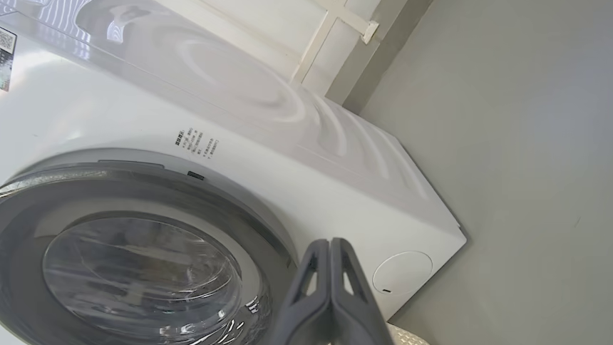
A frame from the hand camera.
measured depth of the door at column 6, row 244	41.5 centimetres.
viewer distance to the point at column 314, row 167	44.9 centimetres.
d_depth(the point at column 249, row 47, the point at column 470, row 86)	38.2 centimetres.
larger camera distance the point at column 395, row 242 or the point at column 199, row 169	The point at column 395, row 242.
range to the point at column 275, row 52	110.0 centimetres.
